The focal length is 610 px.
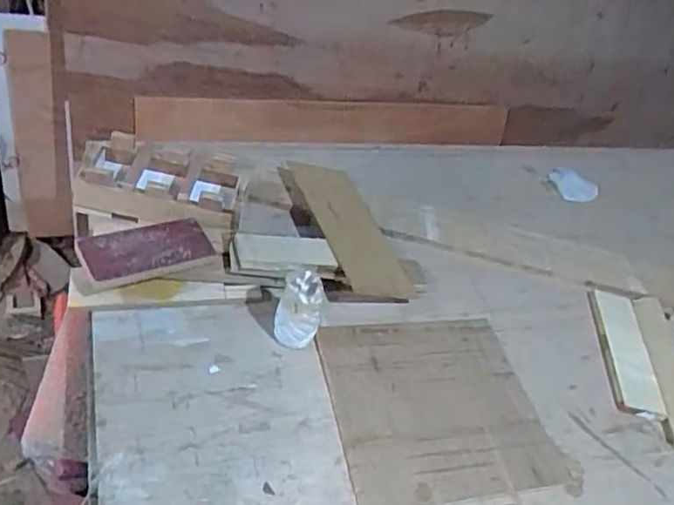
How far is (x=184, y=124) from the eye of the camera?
1.555 metres

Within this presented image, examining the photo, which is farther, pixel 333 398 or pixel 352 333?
pixel 352 333

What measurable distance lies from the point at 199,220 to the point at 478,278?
51.9 centimetres

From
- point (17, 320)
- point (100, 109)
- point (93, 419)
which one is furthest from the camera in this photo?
point (17, 320)

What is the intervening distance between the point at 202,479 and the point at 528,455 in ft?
1.476

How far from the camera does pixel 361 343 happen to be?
3.071ft

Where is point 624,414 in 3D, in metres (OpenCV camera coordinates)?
(0.452, 0.254, 0.963)

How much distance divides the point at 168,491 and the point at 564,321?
0.726 metres

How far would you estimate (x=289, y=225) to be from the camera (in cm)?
109.4

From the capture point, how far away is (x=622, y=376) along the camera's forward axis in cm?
101.9

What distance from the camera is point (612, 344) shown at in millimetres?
1067

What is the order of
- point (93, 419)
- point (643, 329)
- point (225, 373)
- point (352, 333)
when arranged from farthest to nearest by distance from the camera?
point (643, 329), point (352, 333), point (225, 373), point (93, 419)

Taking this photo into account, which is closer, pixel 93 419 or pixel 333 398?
pixel 93 419

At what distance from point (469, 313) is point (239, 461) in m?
0.482

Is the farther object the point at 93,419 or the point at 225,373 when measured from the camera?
the point at 225,373

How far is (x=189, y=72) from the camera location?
1501 mm

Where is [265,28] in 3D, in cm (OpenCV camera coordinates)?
(-18.7, -58.8, 158.2)

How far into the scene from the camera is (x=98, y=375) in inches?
31.66

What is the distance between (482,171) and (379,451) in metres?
0.761

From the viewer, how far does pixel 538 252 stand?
120.5 cm

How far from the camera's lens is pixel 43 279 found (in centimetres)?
167.6

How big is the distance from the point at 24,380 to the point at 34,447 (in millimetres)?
783

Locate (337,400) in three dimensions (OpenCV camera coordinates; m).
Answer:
(0.001, 0.209, 0.856)
